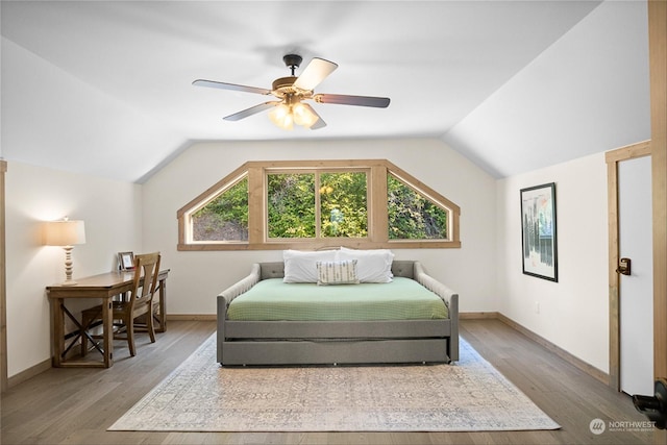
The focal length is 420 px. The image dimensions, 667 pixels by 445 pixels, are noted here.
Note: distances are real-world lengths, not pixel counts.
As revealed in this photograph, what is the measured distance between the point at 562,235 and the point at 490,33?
230 cm

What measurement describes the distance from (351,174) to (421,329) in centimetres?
270

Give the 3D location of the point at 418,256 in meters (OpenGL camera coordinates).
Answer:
(1.16, -0.47, -5.70)

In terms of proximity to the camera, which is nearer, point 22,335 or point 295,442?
point 295,442

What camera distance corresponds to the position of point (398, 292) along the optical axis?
4.23m

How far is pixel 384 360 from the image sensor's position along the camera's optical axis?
3.79 metres

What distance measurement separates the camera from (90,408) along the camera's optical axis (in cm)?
300

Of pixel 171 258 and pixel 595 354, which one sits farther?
pixel 171 258

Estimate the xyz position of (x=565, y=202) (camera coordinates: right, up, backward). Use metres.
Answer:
(2.21, 0.19, -3.99)

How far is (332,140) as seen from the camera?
570 cm

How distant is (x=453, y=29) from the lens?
2549 mm

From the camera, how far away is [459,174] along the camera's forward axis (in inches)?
226

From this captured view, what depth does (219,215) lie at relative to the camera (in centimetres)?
588

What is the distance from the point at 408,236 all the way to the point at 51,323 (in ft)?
13.8

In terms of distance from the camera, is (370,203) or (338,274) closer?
(338,274)

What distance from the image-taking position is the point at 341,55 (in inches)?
115

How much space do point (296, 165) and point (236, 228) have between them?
1232 mm

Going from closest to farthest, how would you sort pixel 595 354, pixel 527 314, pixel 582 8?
pixel 582 8, pixel 595 354, pixel 527 314

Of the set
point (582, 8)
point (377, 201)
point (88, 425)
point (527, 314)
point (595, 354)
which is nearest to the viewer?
point (582, 8)

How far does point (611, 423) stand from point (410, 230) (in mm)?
3469

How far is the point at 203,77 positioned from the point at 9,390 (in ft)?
9.59

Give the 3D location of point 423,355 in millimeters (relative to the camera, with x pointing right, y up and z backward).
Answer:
(817, -1209, -3789)

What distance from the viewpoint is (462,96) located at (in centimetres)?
388
